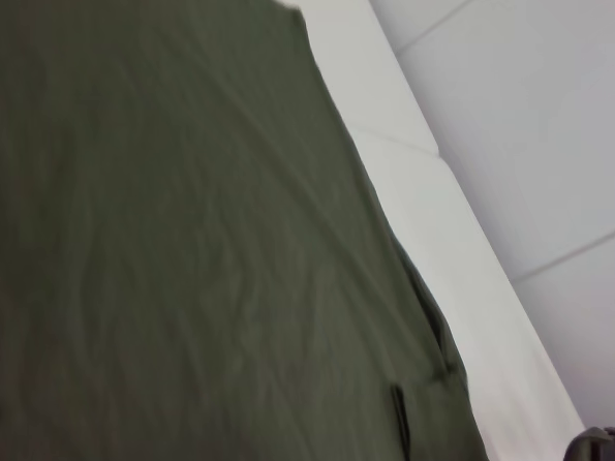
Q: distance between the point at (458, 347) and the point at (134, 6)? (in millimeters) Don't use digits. four hundred eleven millimetres
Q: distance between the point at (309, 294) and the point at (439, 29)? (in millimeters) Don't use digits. six hundred sixty millimetres
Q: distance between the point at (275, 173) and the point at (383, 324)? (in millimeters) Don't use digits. one hundred forty-eight millimetres
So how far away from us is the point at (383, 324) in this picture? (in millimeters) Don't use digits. five hundred two millimetres
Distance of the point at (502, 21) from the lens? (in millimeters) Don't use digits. nine hundred fourteen millimetres
